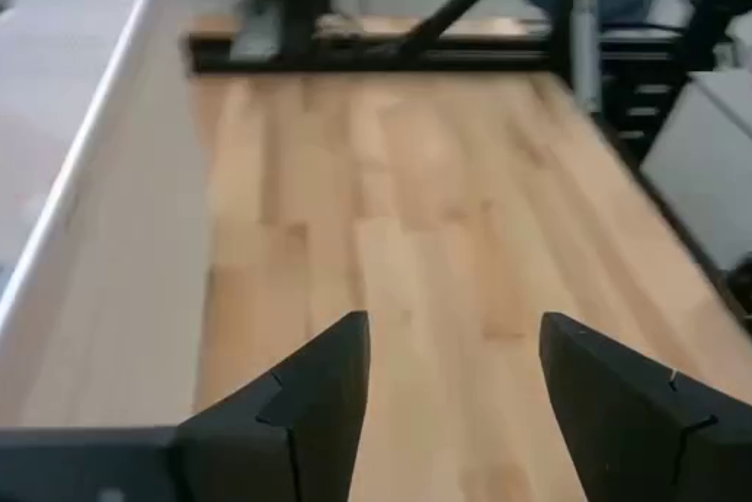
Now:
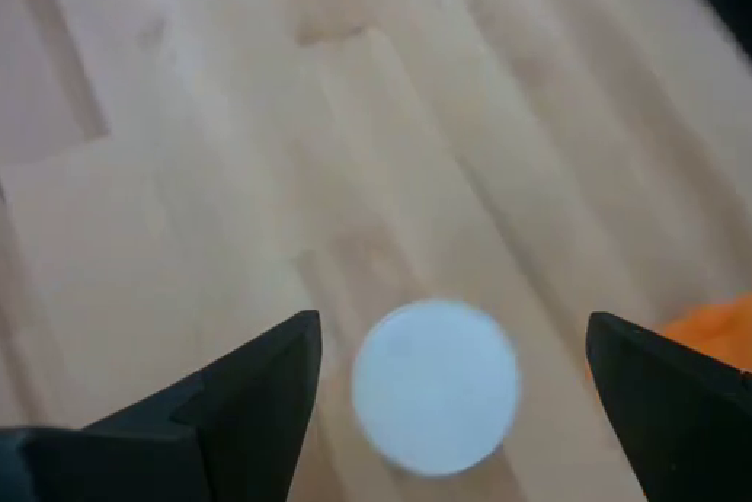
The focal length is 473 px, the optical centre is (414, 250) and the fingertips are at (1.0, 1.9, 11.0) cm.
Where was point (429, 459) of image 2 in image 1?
out of view
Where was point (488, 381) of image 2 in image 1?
out of view
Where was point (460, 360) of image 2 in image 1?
out of view
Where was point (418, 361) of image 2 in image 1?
out of view
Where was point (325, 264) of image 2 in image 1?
[478, 489]
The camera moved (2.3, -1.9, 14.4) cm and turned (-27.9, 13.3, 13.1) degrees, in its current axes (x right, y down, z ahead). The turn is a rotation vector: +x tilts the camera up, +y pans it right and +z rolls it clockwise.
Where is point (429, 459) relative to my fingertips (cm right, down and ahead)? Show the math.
Same point in image 1: out of view, so can't triangulate
Depth by eye ≈ 15.2 cm
Right of the camera = (x − centre x) × depth / focal length = (429 − 414) × 15.2 / 473 = 0.5 cm
Down from the camera = (y − centre y) × depth / focal length = (459 − 250) × 15.2 / 473 = 6.7 cm
From the fingertips = (right, down, depth) − fingertips = (0.5, 6.7, 15.2) − (1.0, 1.9, 11.0) = (-0.5, 4.8, 4.2) cm
Between the fingers? no
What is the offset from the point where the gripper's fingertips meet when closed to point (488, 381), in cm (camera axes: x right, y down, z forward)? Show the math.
Same point in image 1: out of view, so can't triangulate
Depth by eye ≈ 16.5 cm
Right of the camera = (x − centre x) × depth / focal length = (488 − 414) × 16.5 / 473 = 2.6 cm
Down from the camera = (y − centre y) × depth / focal length = (381 − 250) × 16.5 / 473 = 4.6 cm
From the fingertips = (right, down, depth) − fingertips = (2.6, 4.6, 16.5) − (1.0, 1.9, 11.0) = (1.6, 2.7, 5.5) cm
Between the fingers? no
